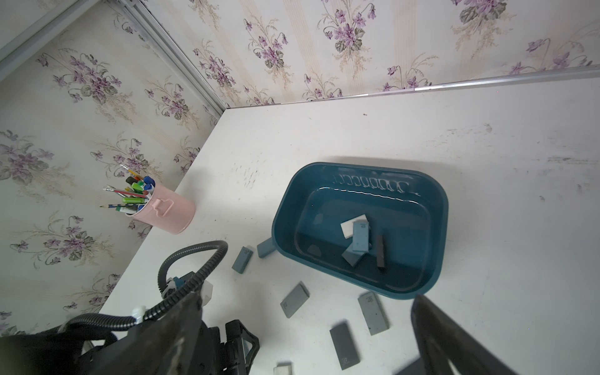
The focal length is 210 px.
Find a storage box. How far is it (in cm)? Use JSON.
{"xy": [282, 208], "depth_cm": 37.2}
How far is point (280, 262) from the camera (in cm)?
39.4
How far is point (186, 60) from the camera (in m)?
0.675
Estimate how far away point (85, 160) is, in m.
0.526
